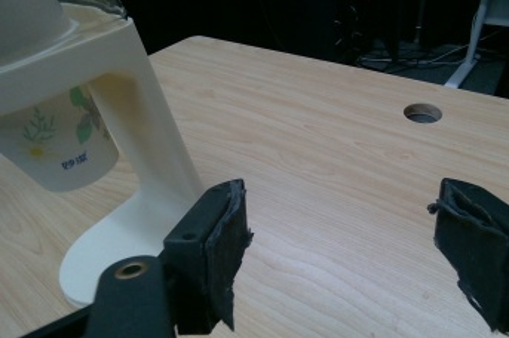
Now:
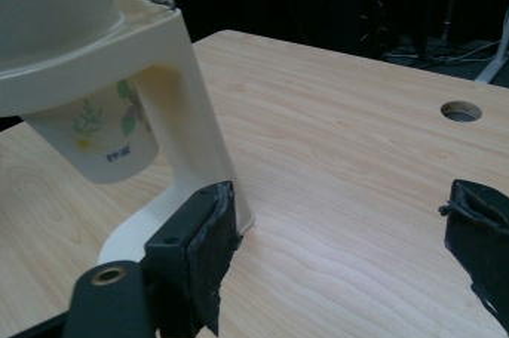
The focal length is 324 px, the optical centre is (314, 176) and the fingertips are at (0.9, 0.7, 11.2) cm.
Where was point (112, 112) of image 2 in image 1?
[65, 120]
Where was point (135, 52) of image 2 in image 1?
[87, 60]
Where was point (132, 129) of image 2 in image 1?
[89, 137]
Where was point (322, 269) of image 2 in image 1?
[287, 268]
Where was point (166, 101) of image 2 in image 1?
[124, 108]
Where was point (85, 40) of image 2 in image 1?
[32, 49]
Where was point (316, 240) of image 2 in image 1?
[281, 241]
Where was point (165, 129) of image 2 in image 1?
[125, 136]
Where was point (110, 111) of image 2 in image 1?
[63, 119]
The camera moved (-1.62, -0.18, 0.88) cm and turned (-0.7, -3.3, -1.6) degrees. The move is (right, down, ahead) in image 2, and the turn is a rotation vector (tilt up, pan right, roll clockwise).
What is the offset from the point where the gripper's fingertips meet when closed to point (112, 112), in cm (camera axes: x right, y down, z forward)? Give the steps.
Match in image 1: (65, 120)
Lens distortion: small
Without the rotation = (65, 120) rotated by (0.7, 3.3, 1.6) degrees = (95, 112)
Shift in x = 95 - 112 = -17 px
Pixels from centre = 95 - 314 = -219 px
Depth = (focal length * move right - pixels from centre * move ahead) / shift = (324 * (-1.62) - (-219) * 0.88) / (-17) = (-524.88 - (-192.72)) / (-17) = -332.16 / (-17) = 19.5 cm
Right of the camera = (x - centre x) * depth / focal length = (112 - 314) * 19.5 / 324 = -12.2 cm
Down from the camera = (y - centre y) * depth / focal length = (112 - 176) * 19.5 / 324 = -3.9 cm
From the fingertips = (right, down, depth) - fingertips = (-12.2, -3.9, 19.5) - (0.9, 0.7, 11.2) = (-13.1, -4.6, 8.3) cm
Between the fingers? no
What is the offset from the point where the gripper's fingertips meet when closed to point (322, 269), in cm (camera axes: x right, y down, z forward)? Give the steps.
Match in image 1: (287, 268)
Lens distortion: small
Without the rotation = (287, 268) rotated by (0.7, 3.3, 1.6) degrees = (303, 263)
Shift in x = 303 - 322 = -19 px
Pixels from centre = 303 - 314 = -11 px
Depth = (focal length * move right - pixels from centre * move ahead) / shift = (324 * (-1.62) - (-11) * 0.88) / (-19) = (-524.88 - (-9.68)) / (-19) = -515.2 / (-19) = 27.1 cm
Right of the camera = (x - centre x) * depth / focal length = (322 - 314) * 27.1 / 324 = 0.7 cm
Down from the camera = (y - centre y) * depth / focal length = (269 - 176) * 27.1 / 324 = 7.8 cm
From the fingertips = (right, down, depth) - fingertips = (0.7, 7.8, 27.1) - (0.9, 0.7, 11.2) = (-0.2, 7.1, 15.9) cm
Between the fingers? no
